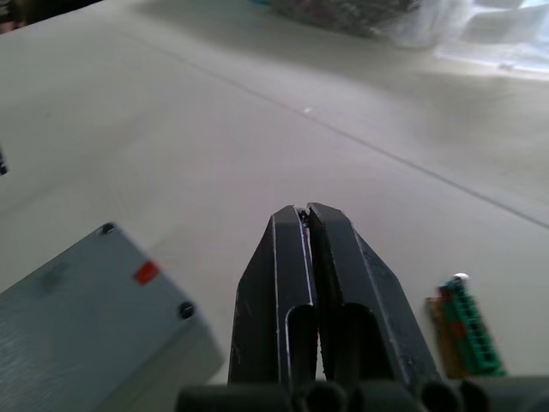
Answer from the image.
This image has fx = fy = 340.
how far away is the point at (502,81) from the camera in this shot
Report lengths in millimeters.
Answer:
328 millimeters
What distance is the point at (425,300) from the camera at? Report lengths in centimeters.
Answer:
17.9 centimeters
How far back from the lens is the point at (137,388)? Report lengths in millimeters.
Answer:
123 millimeters
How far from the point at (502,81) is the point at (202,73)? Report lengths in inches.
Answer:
12.6 inches
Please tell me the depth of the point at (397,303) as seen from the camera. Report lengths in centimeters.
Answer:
6.3 centimeters
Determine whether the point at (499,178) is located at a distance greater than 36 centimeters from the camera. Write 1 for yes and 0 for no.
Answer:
0
